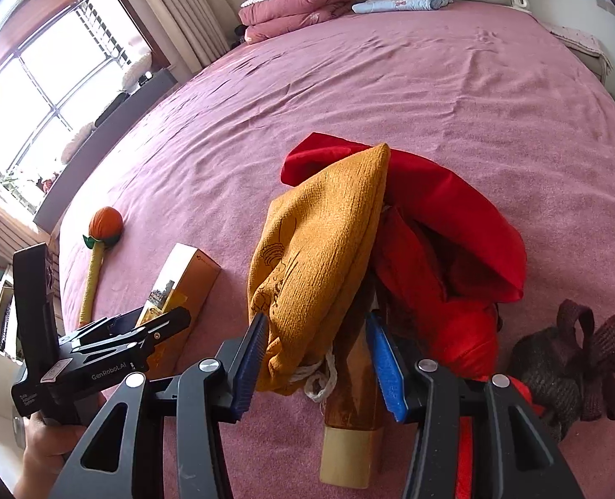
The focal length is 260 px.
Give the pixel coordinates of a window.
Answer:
(53, 83)

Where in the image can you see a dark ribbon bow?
(577, 360)

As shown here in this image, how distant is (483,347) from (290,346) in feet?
0.286

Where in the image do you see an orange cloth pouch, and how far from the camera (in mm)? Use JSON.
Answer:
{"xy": [317, 246], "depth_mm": 115}

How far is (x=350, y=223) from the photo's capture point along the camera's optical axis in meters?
0.105

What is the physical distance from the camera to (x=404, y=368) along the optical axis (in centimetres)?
7.4

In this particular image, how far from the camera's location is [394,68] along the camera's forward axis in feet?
1.113

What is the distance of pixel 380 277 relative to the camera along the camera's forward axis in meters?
0.124

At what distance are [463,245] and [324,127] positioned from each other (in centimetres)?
25.0

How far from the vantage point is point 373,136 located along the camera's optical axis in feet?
0.829

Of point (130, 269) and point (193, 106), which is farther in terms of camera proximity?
point (193, 106)

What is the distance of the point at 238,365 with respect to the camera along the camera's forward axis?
0.262ft

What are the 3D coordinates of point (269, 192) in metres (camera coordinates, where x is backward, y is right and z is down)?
(-0.260, -0.039, -0.059)

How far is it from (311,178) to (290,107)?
29.7 centimetres

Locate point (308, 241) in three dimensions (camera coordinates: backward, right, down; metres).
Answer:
(-0.123, 0.001, -0.004)

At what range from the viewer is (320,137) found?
7.56 inches

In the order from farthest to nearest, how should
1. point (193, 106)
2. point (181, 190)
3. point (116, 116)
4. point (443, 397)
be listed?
point (116, 116) > point (193, 106) > point (181, 190) > point (443, 397)

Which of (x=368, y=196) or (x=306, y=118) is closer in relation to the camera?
(x=368, y=196)

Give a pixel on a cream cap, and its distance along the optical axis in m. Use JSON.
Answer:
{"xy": [346, 458], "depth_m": 0.095}

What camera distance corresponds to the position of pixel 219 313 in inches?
7.97

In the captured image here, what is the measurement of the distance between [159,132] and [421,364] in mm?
897
